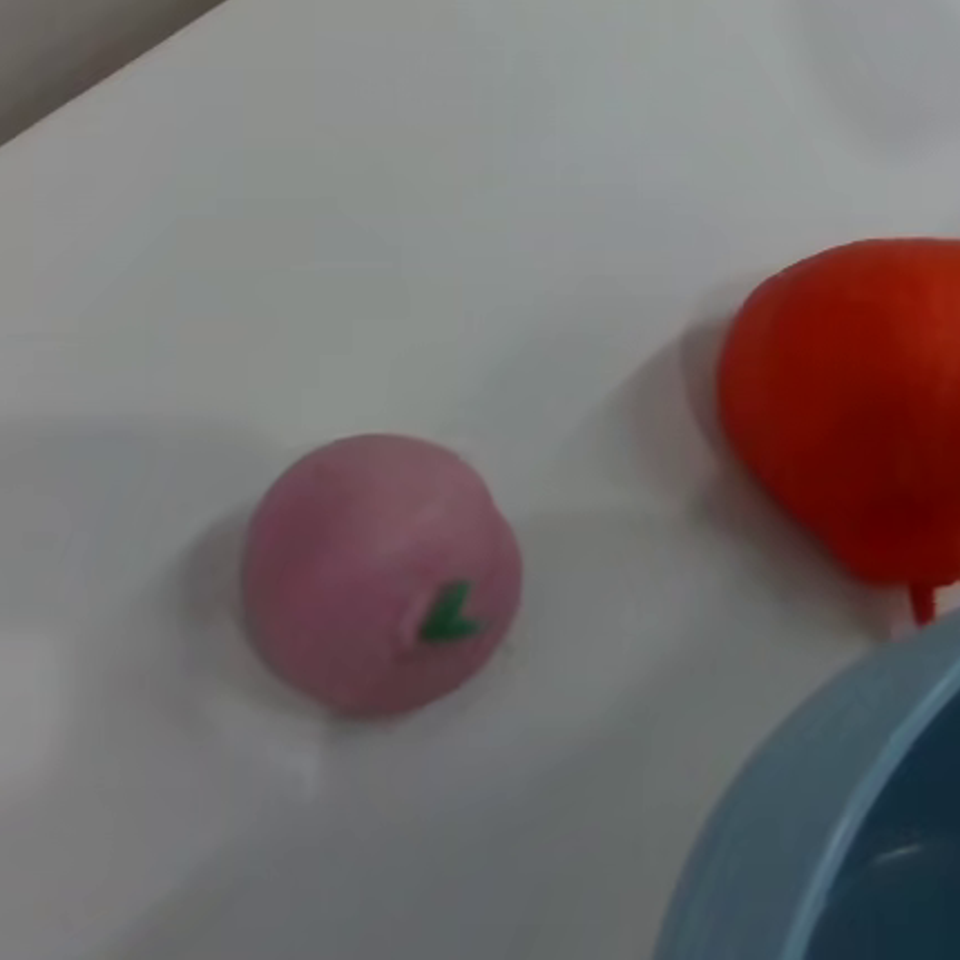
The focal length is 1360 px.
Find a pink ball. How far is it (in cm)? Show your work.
Location: (380, 548)
Edges: (279, 674), (476, 476)
Apparent size = sqrt((476 - 279)^2 + (674 - 476)^2) = 279 px
Real size: about 6.3 cm
Distance from the camera = focal length * real size / apparent size = 1360 * 6.3 / 279 = 30.7 cm
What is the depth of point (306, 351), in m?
0.36
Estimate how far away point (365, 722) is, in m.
0.32
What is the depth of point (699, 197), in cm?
39.1
